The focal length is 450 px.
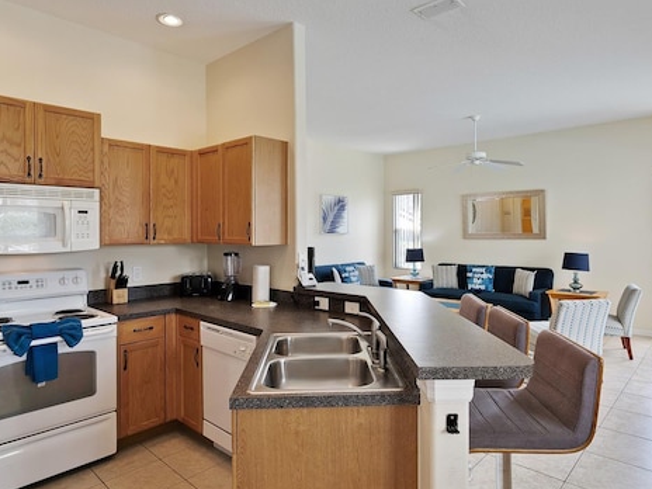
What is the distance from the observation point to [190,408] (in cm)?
311

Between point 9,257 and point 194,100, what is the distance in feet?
6.11

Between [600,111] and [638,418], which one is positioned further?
[600,111]

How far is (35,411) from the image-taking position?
252 cm

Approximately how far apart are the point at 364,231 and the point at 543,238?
3.05 metres

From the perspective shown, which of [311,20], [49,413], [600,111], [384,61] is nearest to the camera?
[49,413]

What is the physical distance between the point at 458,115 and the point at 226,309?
4101 mm

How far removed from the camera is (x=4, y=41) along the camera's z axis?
9.50 feet

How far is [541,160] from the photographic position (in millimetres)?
6708

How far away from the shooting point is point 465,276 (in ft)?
23.4

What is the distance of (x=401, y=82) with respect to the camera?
4.41 metres

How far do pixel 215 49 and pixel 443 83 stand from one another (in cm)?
223

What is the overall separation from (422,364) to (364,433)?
1.13ft

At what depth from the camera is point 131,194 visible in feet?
10.8

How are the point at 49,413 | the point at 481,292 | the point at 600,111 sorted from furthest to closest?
the point at 481,292, the point at 600,111, the point at 49,413

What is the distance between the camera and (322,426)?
1573mm

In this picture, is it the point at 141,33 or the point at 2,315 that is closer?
the point at 2,315

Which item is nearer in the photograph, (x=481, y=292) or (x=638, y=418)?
(x=638, y=418)

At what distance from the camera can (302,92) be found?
3.23m

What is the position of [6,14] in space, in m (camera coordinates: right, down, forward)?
(-2.05, -1.48, 2.89)

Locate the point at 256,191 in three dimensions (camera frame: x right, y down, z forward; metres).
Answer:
(-0.48, -0.36, 3.10)

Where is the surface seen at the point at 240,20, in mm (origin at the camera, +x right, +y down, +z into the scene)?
(-586, -1553, 3081)

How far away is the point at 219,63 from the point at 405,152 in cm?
517
